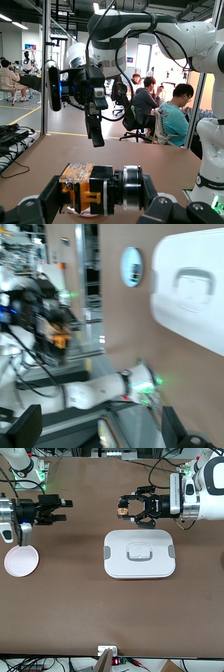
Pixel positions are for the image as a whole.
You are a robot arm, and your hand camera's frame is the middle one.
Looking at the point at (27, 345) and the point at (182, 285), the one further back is the point at (182, 285).
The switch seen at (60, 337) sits 35.9 cm from the camera.
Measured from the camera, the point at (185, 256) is 46.8 cm away.
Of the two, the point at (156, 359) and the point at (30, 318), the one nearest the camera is the point at (30, 318).
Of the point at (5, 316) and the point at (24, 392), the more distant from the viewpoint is the point at (24, 392).
